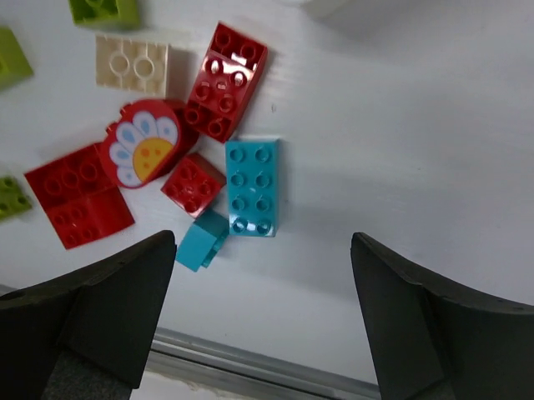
- For the green lego at (104, 14) to have a smaller x coordinate than the cyan square studded brick at (251, 160), which way must the x-axis increase across the image: left or right?
- right
- If the beige lego at (128, 64) tows the cyan square studded brick at (251, 160) behind it, which way is the pair heading in the image, right or left?
- left
- Viewed upside down, would the cyan square studded brick at (251, 160) look lower in the photo than the green lego at (104, 14)?
- no
- Suppose the image is cut in two down the middle and only the right piece is saved. Is the beige lego at (128, 64) in the saved piece?
- no
